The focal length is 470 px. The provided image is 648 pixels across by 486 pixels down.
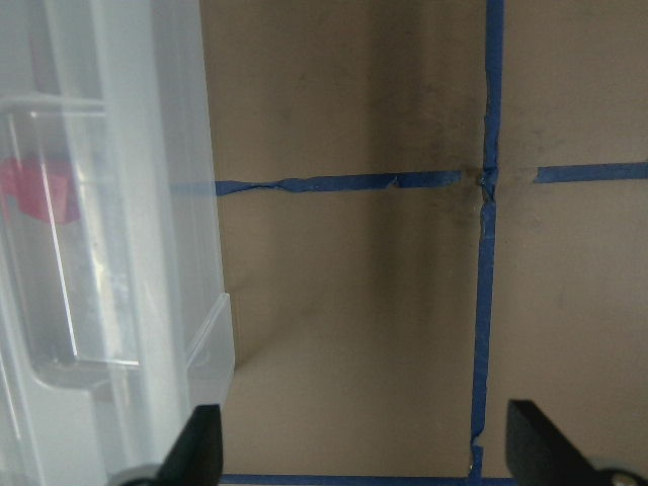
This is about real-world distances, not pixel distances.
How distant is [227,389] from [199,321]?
0.272ft

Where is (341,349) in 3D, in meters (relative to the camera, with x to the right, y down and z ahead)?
(0.009, 0.083, 0.352)

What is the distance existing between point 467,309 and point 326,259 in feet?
0.355

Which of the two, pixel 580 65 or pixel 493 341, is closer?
pixel 580 65

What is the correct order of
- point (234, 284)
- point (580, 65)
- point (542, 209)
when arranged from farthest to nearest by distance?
1. point (234, 284)
2. point (542, 209)
3. point (580, 65)

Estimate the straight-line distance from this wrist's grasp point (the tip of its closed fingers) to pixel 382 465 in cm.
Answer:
25.3

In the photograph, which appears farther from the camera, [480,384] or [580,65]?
[480,384]

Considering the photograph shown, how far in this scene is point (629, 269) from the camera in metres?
0.326

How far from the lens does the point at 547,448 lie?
0.385 feet

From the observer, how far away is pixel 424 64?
11.65 inches

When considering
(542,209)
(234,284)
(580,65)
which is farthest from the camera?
(234,284)

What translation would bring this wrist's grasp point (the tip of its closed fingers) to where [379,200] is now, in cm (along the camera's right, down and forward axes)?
(2.3, -8.7, 16.1)

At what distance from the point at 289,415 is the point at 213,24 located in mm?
288

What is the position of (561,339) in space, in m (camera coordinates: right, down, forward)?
(0.170, 0.073, 0.343)

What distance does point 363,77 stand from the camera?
0.300m

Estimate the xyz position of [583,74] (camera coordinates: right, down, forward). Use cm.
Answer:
(15.9, -10.4, 29.3)

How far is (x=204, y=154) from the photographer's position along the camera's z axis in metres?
0.306

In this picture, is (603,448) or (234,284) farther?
(603,448)

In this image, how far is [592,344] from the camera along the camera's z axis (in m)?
0.343

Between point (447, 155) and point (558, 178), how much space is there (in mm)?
76

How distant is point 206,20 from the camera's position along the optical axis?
0.294 metres

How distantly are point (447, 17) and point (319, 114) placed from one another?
98mm

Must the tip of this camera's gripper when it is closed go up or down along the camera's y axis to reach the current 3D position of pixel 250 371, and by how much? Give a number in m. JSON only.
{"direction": "down", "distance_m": 0.041}

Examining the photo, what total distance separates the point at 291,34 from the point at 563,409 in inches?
13.23

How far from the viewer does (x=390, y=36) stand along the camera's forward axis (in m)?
0.292

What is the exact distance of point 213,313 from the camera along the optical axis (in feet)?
1.048

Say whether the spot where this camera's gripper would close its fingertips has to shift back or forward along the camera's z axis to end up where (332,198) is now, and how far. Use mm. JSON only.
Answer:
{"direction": "forward", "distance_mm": 162}
